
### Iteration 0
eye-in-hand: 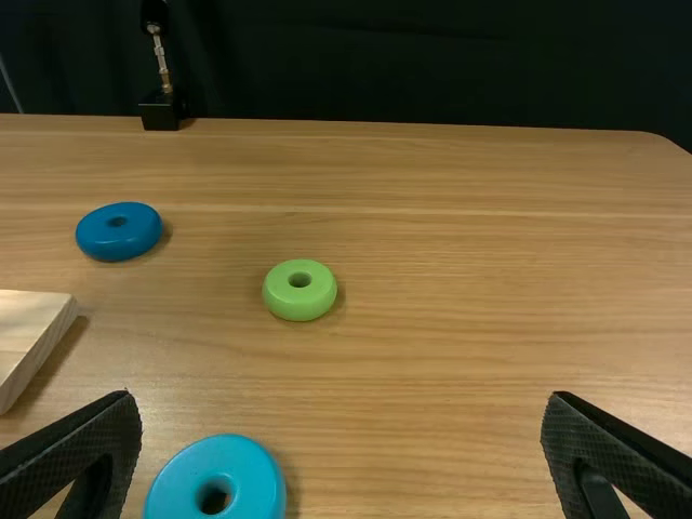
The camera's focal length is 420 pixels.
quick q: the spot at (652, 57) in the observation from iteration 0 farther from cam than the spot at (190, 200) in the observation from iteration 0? Yes.

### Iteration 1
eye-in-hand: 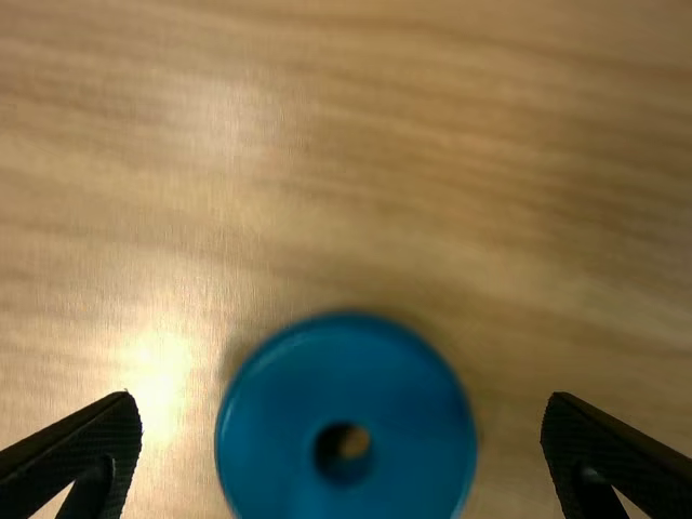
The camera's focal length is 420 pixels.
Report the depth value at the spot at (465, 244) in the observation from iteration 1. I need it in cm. 12.0 centimetres.
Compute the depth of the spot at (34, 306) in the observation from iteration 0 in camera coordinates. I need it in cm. 27.4 centimetres.

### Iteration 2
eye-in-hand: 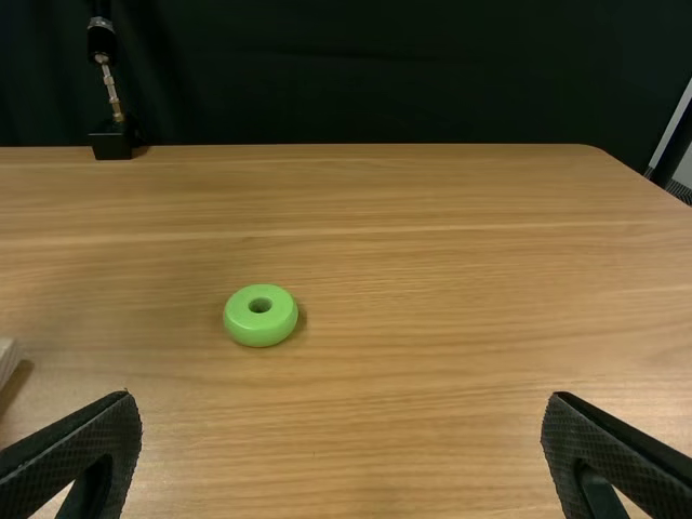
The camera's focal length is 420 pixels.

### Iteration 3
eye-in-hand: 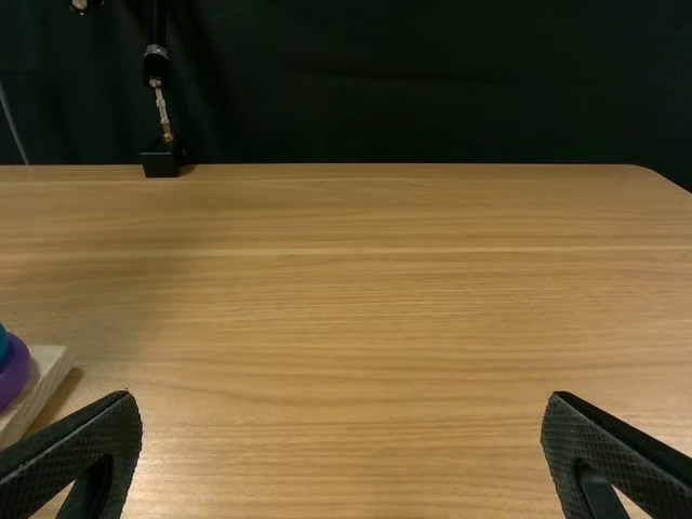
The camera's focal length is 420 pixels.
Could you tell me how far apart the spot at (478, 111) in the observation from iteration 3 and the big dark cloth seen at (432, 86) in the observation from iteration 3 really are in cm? 8.5 centimetres.
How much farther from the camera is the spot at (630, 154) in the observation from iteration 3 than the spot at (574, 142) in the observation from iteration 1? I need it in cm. 58.7 centimetres.
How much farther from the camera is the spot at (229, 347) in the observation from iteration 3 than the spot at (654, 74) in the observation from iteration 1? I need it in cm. 19.4 centimetres.
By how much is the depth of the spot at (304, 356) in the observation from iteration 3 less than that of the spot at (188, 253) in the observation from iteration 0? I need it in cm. 4.8 centimetres.
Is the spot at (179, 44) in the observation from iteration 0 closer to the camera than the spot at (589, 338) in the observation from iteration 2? No.
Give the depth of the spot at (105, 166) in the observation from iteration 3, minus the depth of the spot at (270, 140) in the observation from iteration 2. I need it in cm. -11.3 centimetres.
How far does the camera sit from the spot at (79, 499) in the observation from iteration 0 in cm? 8.1 centimetres.
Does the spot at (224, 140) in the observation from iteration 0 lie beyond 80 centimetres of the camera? No.
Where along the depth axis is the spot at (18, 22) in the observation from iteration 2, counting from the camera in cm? 57.8 centimetres.
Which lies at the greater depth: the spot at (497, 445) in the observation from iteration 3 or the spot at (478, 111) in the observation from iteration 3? The spot at (478, 111) in the observation from iteration 3.
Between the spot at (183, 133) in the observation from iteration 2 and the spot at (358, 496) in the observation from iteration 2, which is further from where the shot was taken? The spot at (183, 133) in the observation from iteration 2.
